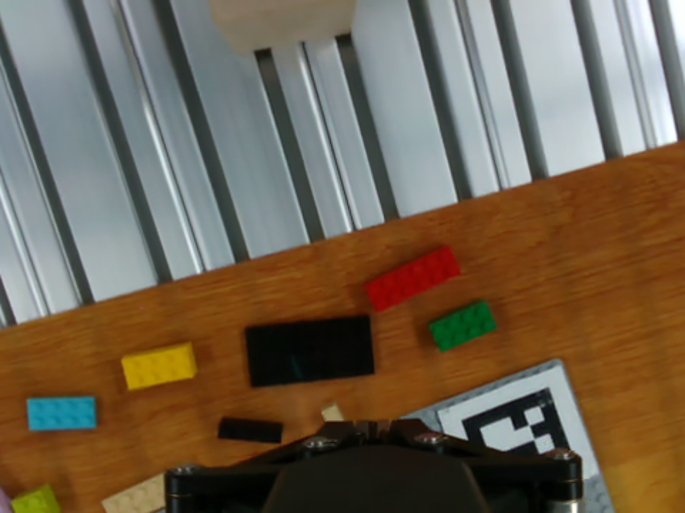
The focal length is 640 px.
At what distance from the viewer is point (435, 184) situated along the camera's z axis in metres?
0.33

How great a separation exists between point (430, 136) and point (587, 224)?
0.311ft

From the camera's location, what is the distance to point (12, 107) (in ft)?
1.06

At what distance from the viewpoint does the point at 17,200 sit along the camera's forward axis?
32.8 centimetres

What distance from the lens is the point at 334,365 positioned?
33.2 centimetres

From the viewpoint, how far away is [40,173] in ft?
1.07

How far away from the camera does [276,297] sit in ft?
1.09

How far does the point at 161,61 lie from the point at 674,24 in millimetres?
259

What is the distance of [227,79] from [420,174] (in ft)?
0.35

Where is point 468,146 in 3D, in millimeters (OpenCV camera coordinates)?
(65, -57, 329)

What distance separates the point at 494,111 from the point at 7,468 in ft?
1.01

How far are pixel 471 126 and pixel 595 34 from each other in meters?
0.08

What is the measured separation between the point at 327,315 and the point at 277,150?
88mm

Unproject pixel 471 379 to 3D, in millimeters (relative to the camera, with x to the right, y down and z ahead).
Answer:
(69, 66, 341)

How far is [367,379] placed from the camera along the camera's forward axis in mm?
339

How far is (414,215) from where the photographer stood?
0.33 meters

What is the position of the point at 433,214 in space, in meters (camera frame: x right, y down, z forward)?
(0.047, -0.022, 0.331)

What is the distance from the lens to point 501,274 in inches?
13.16
